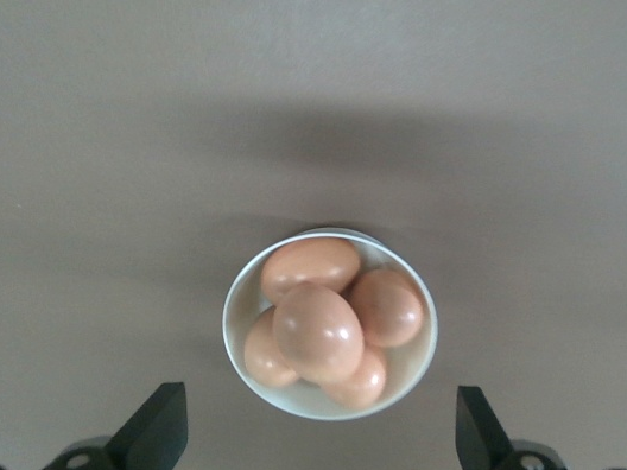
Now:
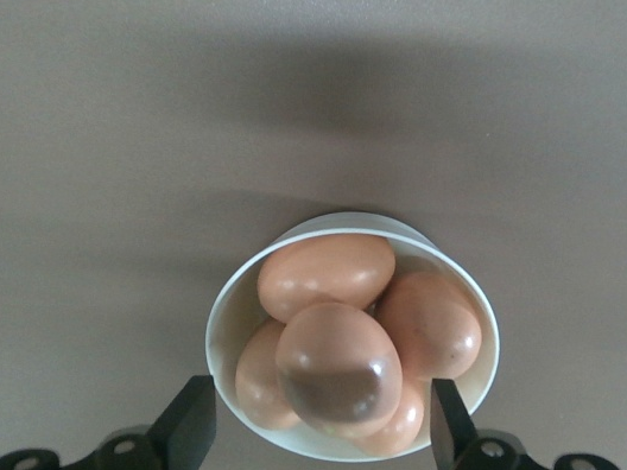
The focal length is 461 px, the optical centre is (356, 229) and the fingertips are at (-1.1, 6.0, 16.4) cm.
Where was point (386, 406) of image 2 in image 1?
[352, 362]
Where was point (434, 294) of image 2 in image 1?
[386, 281]
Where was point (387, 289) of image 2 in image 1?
[355, 279]
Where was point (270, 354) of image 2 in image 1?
[269, 328]
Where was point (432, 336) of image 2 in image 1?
[384, 309]
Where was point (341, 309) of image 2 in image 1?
[318, 288]
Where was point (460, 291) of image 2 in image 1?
[405, 280]
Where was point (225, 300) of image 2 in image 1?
[237, 289]
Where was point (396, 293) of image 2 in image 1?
[360, 282]
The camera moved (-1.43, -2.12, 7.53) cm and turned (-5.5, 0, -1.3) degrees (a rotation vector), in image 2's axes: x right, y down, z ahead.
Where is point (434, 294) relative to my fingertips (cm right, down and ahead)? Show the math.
In image 1: (386, 281)
Lens distortion: small
Corrected for the turn = (386, 281) rotated by (5.5, 0, 1.3) degrees = (385, 237)
Shift in y = 237 − 294 = -57 px
Pixels from centre = 237 − 229 = 8 px
Depth = (focal length × move down − pixels from centre × move ahead) / shift = (461 × (-2.12) − 8 × 7.53) / (-57) = (-977.32 − 60.24) / (-57) = -1037.56 / (-57) = 18.2 cm
Right of the camera = (x − centre x) × depth / focal length = (434 − 356) × 18.2 / 461 = 3.1 cm
Down from the camera = (y − centre y) × depth / focal length = (294 − 229) × 18.2 / 461 = 2.6 cm
Offset = (right, down, depth) − fingertips = (3.1, 2.6, 18.2) − (-1.1, 6.0, 16.4) = (4.2, -3.4, 1.8) cm
Between the fingers? no
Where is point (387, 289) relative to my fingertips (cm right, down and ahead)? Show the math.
In image 1: (355, 279)
Lens distortion: small
Corrected for the turn = (355, 279) rotated by (5.5, 0, 1.3) degrees = (354, 235)
Shift in y = 235 − 289 = -54 px
Pixels from centre = 235 − 229 = 6 px
Depth = (focal length × move down − pixels from centre × move ahead) / shift = (461 × (-2.12) − 6 × 7.53) / (-54) = (-977.32 − 45.18) / (-54) = -1022.5 / (-54) = 18.9 cm
Right of the camera = (x − centre x) × depth / focal length = (387 − 356) × 18.9 / 461 = 1.3 cm
Down from the camera = (y − centre y) × depth / focal length = (289 − 229) × 18.9 / 461 = 2.5 cm
Offset = (right, down, depth) − fingertips = (1.3, 2.5, 18.9) − (-1.1, 6.0, 16.4) = (2.4, -3.5, 2.5) cm
Between the fingers? no
